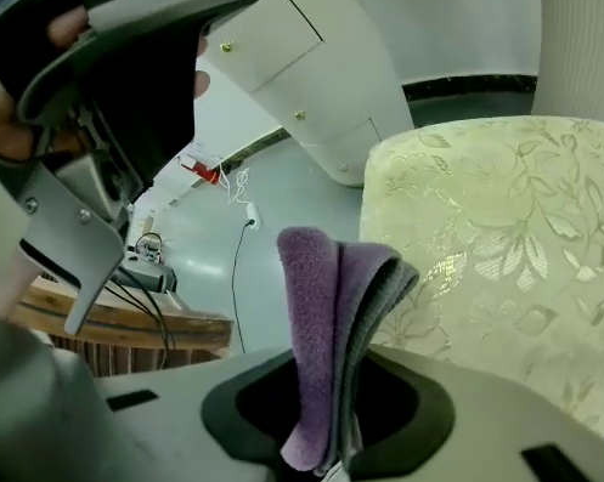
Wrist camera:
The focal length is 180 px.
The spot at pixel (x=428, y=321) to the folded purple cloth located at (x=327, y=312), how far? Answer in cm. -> 6.5
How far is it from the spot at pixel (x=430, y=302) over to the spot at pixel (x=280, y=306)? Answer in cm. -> 74.8
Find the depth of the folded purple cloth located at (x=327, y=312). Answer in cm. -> 7.4
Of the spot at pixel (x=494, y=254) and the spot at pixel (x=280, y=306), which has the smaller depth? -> spot at pixel (x=494, y=254)
